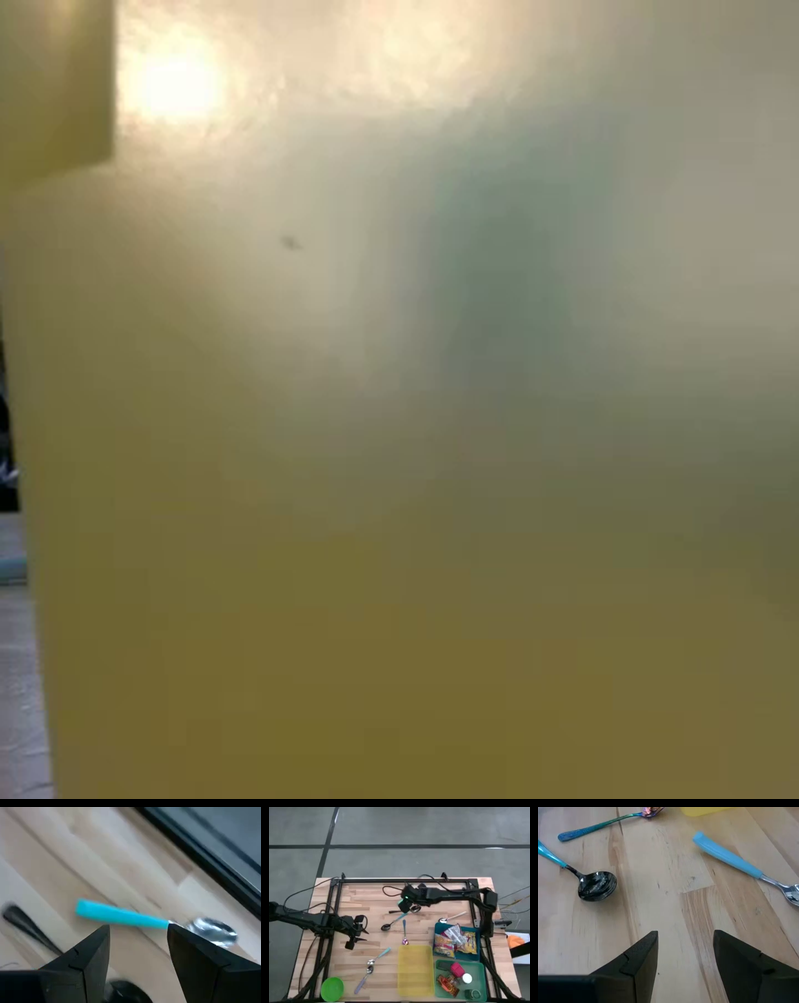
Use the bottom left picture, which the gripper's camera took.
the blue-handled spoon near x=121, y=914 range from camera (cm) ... 20.2
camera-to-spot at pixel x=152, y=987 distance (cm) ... 19.8
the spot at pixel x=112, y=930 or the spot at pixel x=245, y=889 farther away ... spot at pixel x=245, y=889
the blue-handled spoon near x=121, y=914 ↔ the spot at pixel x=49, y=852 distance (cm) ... 12.5
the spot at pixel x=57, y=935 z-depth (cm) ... 19.5
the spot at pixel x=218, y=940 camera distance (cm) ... 20.8
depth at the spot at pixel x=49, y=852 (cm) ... 22.2
